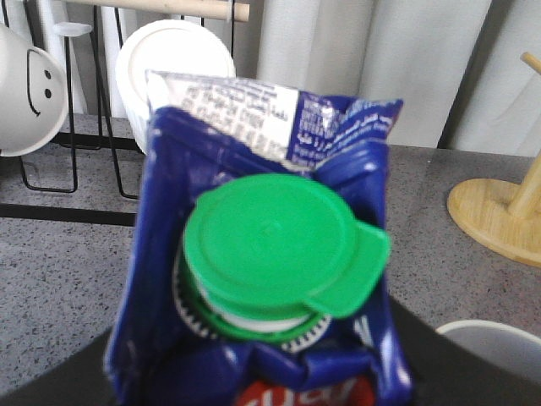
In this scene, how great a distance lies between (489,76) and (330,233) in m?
0.49

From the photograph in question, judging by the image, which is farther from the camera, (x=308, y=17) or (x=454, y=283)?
(x=308, y=17)

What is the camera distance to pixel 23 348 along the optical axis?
0.862 feet

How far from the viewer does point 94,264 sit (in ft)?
1.07

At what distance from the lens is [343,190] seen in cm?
8.2

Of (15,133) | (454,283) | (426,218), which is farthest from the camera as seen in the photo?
(426,218)

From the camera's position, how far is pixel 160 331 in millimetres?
72

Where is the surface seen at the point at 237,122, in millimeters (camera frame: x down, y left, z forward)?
(-13, 7, 85)

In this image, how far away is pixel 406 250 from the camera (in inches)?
14.57

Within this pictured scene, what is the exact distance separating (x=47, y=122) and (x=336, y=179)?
27.9 centimetres

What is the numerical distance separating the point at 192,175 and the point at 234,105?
18 millimetres

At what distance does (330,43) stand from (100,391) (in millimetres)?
456

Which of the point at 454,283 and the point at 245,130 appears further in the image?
the point at 454,283

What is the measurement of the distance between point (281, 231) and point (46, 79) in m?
0.28

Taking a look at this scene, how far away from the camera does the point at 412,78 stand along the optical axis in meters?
0.50

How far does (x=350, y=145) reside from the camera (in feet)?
0.27

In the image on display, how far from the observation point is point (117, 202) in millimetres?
384

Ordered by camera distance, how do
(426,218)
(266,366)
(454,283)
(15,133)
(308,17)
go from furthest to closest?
(308,17) > (426,218) > (454,283) > (15,133) > (266,366)

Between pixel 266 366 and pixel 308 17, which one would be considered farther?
pixel 308 17

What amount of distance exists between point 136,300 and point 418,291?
306 mm

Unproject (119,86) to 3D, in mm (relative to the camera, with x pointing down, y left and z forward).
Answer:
(-57, 89, 244)

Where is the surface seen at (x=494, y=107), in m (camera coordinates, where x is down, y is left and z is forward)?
(-0.091, -0.267, 0.499)

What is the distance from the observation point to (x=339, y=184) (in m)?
0.08
